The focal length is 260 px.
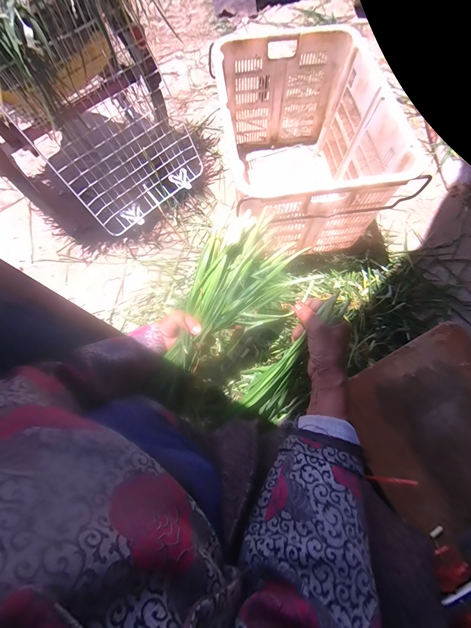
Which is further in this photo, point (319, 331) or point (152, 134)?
point (152, 134)

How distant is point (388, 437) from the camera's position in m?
0.512

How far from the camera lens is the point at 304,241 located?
2.843 ft

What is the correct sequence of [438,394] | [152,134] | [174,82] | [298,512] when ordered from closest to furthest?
[298,512] → [438,394] → [152,134] → [174,82]

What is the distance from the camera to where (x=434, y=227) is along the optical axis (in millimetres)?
1043

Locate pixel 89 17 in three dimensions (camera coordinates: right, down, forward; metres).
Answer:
(-0.375, -0.759, 0.663)

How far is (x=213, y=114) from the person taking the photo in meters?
1.269

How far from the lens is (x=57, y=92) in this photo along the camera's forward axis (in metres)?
0.711

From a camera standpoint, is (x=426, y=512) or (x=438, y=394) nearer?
(x=426, y=512)

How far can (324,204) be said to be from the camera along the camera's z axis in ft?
2.324

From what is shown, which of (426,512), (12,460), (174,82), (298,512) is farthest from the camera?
(174,82)

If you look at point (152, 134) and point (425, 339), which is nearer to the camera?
point (425, 339)

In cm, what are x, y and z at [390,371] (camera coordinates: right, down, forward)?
(33.0, 12.2, 55.0)

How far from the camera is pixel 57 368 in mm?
359

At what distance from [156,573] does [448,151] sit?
64.33 inches

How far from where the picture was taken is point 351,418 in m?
0.521

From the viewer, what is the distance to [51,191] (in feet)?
3.677

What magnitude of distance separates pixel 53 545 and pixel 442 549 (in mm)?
619

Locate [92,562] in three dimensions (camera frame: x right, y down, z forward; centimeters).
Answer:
(-8.3, 14.5, 15.1)

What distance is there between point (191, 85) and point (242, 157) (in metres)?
0.579

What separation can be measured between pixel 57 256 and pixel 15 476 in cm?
106.2

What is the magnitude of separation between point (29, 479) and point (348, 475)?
0.290 meters

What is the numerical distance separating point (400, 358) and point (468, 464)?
0.739ft
